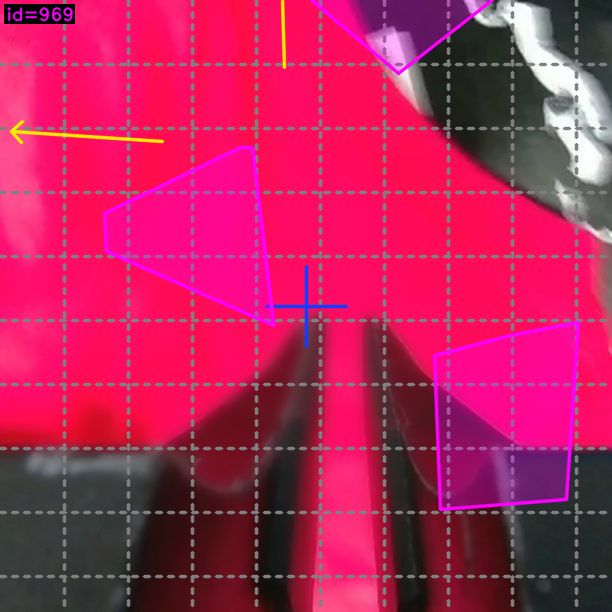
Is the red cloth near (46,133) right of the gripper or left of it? left
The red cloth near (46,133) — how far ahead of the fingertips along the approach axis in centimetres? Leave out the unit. 7.0
